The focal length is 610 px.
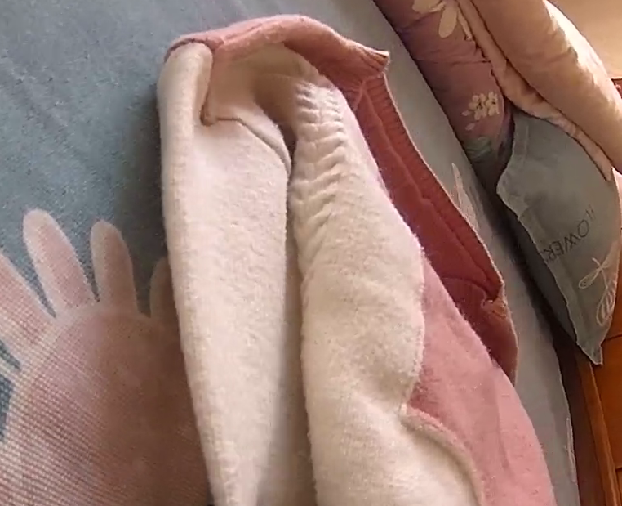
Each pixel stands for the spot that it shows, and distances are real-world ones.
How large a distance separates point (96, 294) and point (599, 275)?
0.96 meters

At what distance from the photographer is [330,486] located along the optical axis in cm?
14.5

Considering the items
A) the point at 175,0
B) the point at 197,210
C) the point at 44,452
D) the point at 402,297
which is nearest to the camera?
the point at 44,452

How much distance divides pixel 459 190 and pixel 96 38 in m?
0.54

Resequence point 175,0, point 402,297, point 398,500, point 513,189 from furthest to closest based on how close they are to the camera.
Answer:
point 513,189 > point 175,0 > point 402,297 > point 398,500

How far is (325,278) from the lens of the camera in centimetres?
19.1

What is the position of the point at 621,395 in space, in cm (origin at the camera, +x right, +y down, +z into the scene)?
(55.6, 22.2, 95.6)

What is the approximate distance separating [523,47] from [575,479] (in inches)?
26.21

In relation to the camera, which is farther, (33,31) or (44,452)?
(33,31)

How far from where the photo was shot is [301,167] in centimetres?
22.6

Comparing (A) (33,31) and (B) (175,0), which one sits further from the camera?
(B) (175,0)

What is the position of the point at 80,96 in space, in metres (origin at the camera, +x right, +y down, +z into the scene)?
(-0.066, -0.049, 0.168)

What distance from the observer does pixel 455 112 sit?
0.86m

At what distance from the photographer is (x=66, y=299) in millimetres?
135

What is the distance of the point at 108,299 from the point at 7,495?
0.196 ft

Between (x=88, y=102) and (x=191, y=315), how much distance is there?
7.6cm

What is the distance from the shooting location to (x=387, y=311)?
0.18 metres

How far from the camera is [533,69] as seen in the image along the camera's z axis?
86.7cm

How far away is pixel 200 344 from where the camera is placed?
0.14 m

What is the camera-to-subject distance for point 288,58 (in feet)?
0.85

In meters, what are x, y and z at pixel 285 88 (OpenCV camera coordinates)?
(-0.009, -0.070, 0.251)

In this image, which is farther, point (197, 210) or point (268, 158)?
point (268, 158)

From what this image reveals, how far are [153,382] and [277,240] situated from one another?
0.07m
